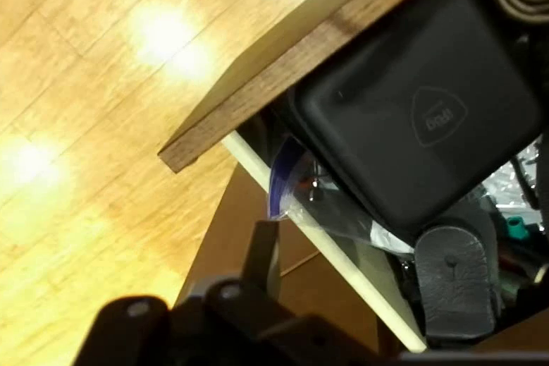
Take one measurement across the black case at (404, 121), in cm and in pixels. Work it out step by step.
True span ≈ 11.8 cm
Edge pixels: (339, 176), (502, 40)
Span in the image = √((502 − 339)² + (176 − 40)²) = 212 px
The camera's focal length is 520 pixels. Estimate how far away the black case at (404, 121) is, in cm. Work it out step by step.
Distance = focal length × true span / span in the image = 520 × 11.8 / 212 = 28.9 cm
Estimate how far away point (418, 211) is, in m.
0.308
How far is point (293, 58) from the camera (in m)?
0.265
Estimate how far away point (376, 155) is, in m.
0.297
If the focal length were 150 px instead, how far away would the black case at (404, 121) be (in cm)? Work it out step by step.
Distance = focal length × true span / span in the image = 150 × 11.8 / 212 = 8.3 cm
